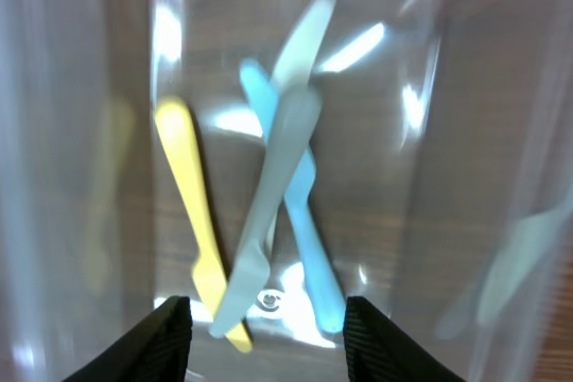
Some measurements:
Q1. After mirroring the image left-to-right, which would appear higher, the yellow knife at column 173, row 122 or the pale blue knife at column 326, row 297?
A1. the yellow knife

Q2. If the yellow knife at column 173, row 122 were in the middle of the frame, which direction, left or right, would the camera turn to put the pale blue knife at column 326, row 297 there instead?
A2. right

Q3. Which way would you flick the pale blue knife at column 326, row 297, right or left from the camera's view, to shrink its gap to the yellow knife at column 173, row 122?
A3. left

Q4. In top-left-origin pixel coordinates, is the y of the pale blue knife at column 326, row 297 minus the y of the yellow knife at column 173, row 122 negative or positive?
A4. positive

